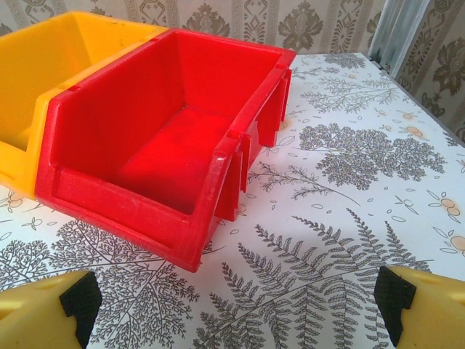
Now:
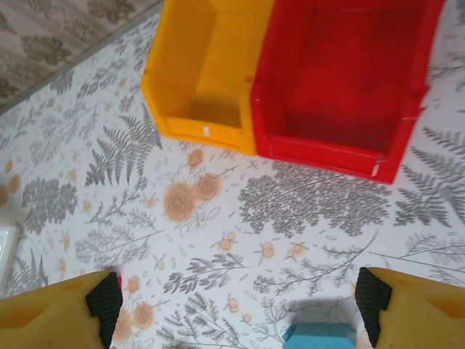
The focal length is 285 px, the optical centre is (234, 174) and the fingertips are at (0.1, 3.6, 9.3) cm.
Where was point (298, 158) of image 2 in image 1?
[87, 208]
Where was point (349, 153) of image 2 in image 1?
[149, 209]
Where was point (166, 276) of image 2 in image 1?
out of view
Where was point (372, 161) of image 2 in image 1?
[175, 226]
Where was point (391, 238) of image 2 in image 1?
out of view
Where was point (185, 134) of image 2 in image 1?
out of view
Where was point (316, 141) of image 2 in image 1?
[115, 187]
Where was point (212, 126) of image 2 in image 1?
out of view
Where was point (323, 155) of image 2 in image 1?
[118, 208]
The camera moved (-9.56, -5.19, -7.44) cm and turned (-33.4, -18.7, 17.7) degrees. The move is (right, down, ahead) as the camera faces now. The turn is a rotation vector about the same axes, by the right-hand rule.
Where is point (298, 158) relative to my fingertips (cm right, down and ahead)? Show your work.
In image 1: (87, 208)
Lens distortion: small
Corrected for the turn = (87, 208) rotated by (33.4, 18.7, -17.7) degrees = (177, 68)
Disparity in x = 177 - 298 = -121 px
Pixels from centre = 177 - 234 = -57 px
Depth = (focal length × move right - pixels from centre × move ahead) / disparity = (285 × (-9.56) - (-57) × (-7.44)) / (-121) = (-2724.6 - 424.08) / (-121) = -3148.68 / (-121) = 26.0 cm
Right of the camera = (x - centre x) × depth / focal length = (298 - 234) × 26.0 / 285 = 5.8 cm
Down from the camera = (y - centre y) × depth / focal length = (158 - 174) × 26.0 / 285 = -1.5 cm
From the fingertips = (right, down, depth) - fingertips = (5.8, -1.5, 26.0) - (0.1, 3.6, 9.3) = (5.7, -5.1, 16.7) cm
Between the fingers? no
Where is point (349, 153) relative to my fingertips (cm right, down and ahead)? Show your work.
In image 1: (149, 209)
Lens distortion: small
Corrected for the turn = (149, 209) rotated by (33.4, 18.7, -17.7) degrees = (230, 48)
Disparity in x = 230 - 349 = -119 px
Pixels from centre = 230 - 234 = -4 px
Depth = (focal length × move right - pixels from centre × move ahead) / disparity = (285 × (-9.56) - (-4) × (-7.44)) / (-119) = (-2724.6 - 29.76) / (-119) = -2754.36 / (-119) = 23.1 cm
Right of the camera = (x - centre x) × depth / focal length = (349 - 234) × 23.1 / 285 = 9.3 cm
Down from the camera = (y - centre y) × depth / focal length = (153 - 174) × 23.1 / 285 = -1.7 cm
From the fingertips = (right, down, depth) - fingertips = (9.3, -1.7, 23.1) - (0.1, 3.6, 9.3) = (9.2, -5.3, 13.8) cm
Between the fingers? no
